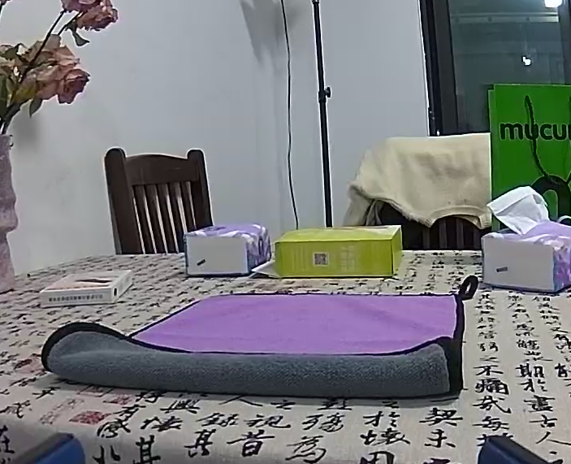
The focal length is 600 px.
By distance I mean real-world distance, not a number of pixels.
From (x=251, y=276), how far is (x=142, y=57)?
0.879m

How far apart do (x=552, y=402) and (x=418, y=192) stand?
1449mm

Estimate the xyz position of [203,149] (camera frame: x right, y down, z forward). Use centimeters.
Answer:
(-24.7, -25.2, 180.9)

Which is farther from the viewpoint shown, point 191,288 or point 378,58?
point 378,58

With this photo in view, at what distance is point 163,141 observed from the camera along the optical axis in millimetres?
1603

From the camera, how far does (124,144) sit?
4.663ft

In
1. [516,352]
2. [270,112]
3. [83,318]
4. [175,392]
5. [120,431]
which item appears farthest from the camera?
[270,112]

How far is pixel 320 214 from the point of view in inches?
89.20

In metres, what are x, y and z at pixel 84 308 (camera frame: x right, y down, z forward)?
(-0.245, 0.090, 0.703)

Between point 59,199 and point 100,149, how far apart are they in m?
0.188

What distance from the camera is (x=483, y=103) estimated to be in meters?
2.357

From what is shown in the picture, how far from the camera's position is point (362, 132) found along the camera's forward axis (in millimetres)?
2341

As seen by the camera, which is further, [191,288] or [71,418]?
[191,288]

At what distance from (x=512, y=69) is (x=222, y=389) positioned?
229.0 centimetres

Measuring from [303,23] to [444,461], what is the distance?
214.6 cm

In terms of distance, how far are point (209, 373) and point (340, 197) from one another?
6.372 ft

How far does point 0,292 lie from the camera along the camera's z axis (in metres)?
0.850

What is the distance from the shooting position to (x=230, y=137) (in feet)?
6.513

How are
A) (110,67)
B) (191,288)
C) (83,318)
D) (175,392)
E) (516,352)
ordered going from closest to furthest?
(175,392)
(516,352)
(83,318)
(191,288)
(110,67)

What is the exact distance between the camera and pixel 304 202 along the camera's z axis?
2260mm

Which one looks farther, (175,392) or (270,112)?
(270,112)

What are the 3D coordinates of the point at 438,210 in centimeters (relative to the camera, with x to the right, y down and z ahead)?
(44.4, -6.6, 172.6)

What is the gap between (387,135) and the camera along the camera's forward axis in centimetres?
232.7
